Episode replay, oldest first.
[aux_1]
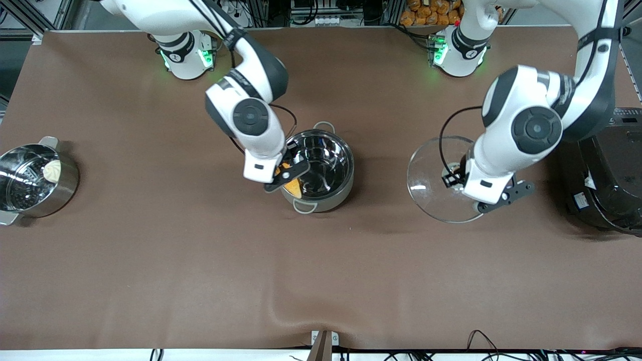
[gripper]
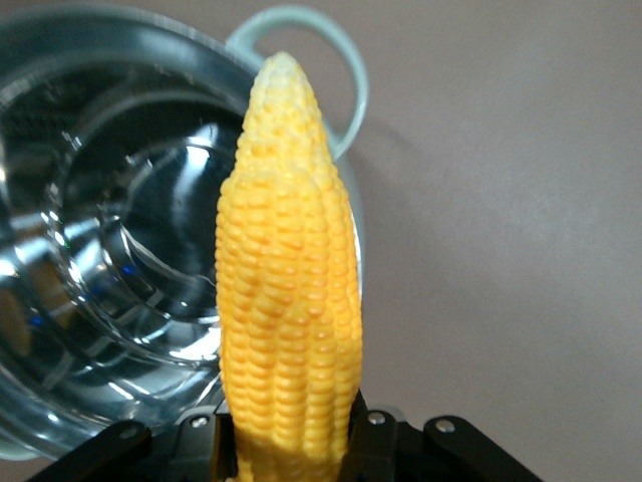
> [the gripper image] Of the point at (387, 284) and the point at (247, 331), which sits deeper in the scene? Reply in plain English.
The point at (387, 284) lies farther out.
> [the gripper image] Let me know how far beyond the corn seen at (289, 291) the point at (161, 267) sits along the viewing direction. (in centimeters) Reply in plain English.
Roughly 19.0 cm farther from the camera.
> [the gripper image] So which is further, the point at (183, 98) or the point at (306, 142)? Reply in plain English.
The point at (183, 98), I'd say.
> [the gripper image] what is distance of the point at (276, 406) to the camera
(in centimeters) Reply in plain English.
It's 10.8 cm away.
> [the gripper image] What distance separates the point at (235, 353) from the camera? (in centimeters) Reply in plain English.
Close to 10.7 cm.
